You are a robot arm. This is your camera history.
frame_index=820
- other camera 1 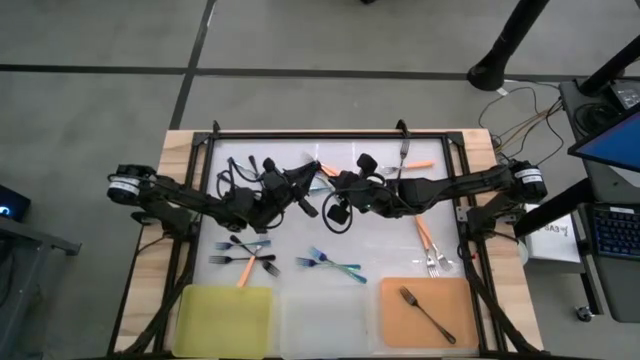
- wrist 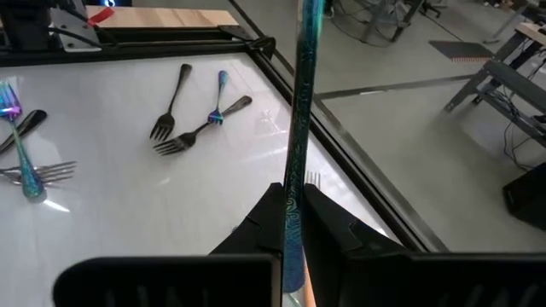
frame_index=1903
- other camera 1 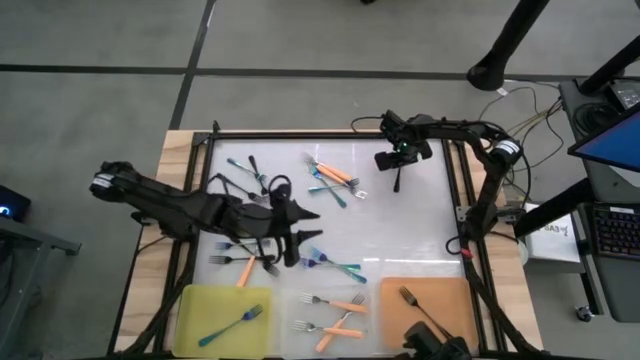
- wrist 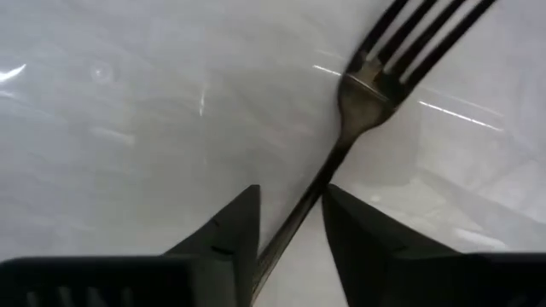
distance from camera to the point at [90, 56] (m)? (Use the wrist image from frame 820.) That's 0.442 meters.
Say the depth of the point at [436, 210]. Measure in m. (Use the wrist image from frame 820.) I'd estimate 1.734 meters.
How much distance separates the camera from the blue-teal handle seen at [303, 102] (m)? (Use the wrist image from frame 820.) Depth: 0.094 meters.
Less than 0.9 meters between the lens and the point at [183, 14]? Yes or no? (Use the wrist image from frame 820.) Yes
